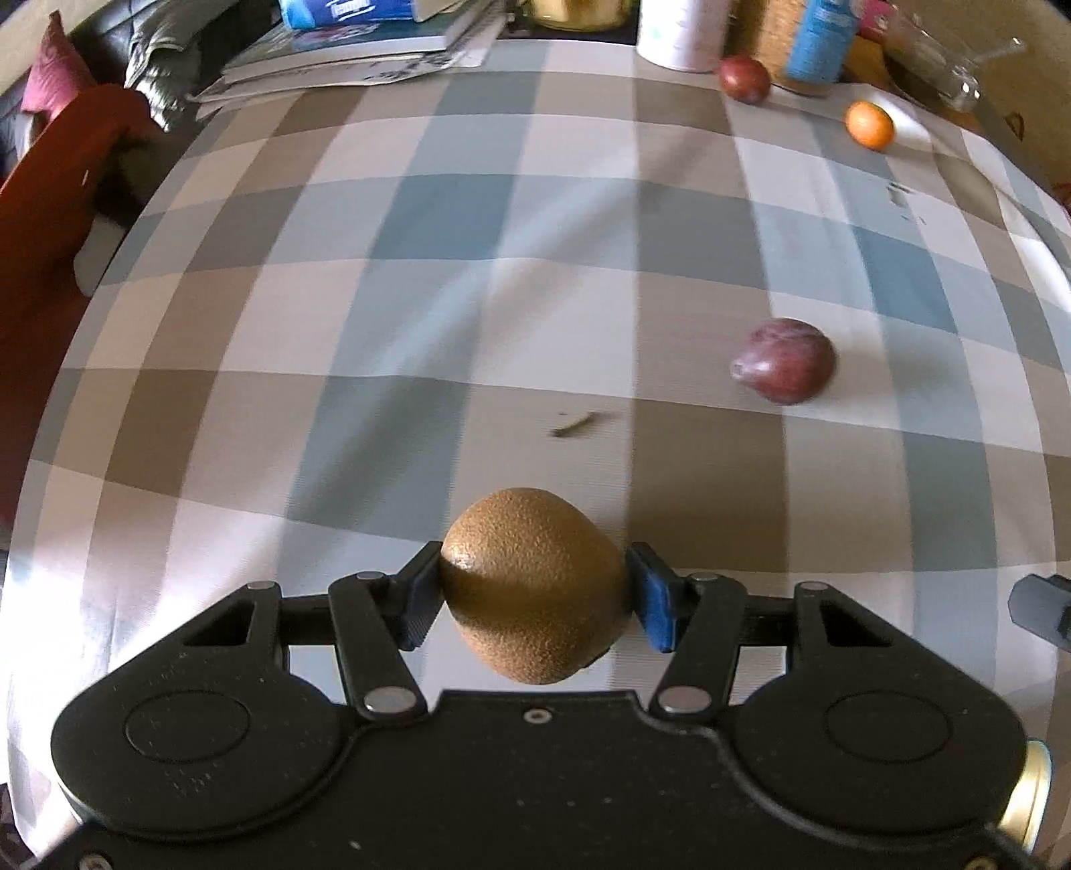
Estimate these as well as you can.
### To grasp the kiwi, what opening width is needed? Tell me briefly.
0.055 m

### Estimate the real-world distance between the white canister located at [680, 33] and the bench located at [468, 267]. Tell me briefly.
About 0.251 m.

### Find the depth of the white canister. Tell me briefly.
The depth is 0.260 m.

